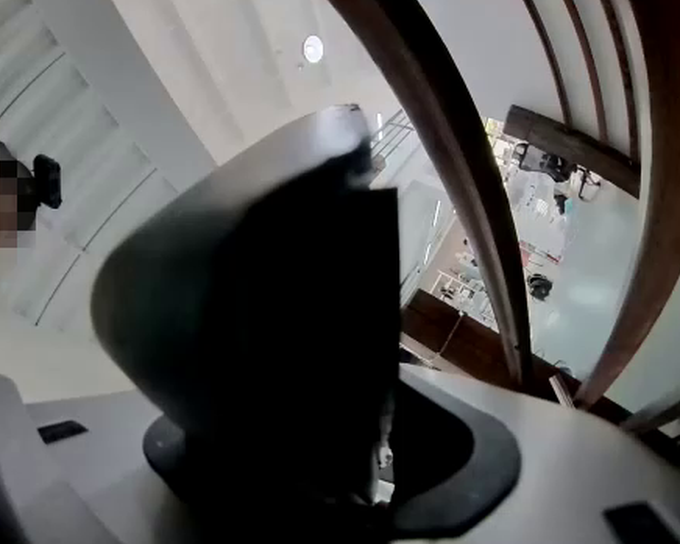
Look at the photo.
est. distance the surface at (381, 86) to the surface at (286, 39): 278 cm
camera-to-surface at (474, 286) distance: 589 cm
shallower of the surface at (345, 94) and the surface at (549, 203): The surface at (549, 203)
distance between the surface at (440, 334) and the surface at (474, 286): 622 cm
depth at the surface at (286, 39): 297 cm
